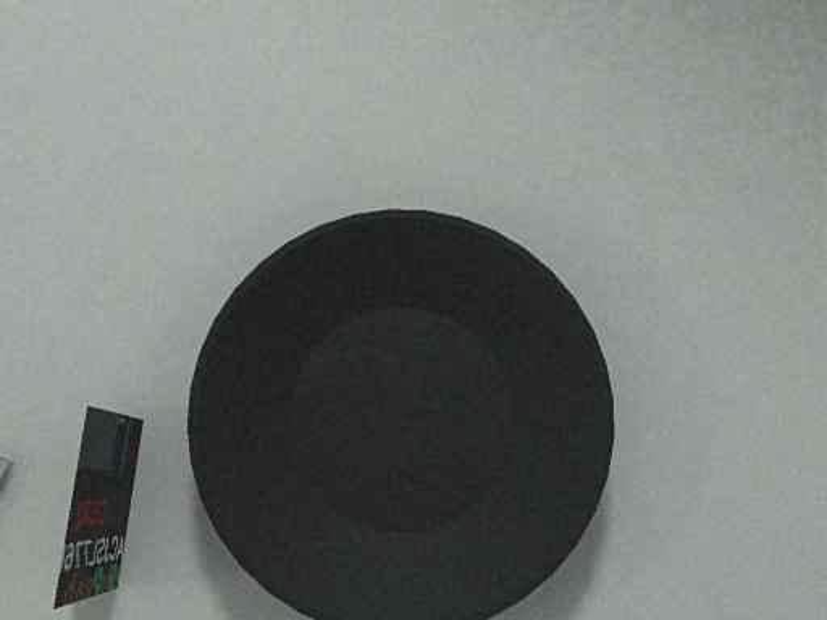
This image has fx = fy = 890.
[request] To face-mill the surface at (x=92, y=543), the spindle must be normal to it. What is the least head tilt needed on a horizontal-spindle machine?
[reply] 0°.
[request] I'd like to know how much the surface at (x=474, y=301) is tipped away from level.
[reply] 30°.
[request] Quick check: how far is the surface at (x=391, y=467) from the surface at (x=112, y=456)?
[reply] 0.095 meters.
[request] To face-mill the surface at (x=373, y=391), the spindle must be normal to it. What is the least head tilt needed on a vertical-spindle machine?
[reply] 0°.
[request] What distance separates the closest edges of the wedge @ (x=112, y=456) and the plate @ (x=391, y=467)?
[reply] 0.022 meters.
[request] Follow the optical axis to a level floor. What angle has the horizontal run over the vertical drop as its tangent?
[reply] 11°.
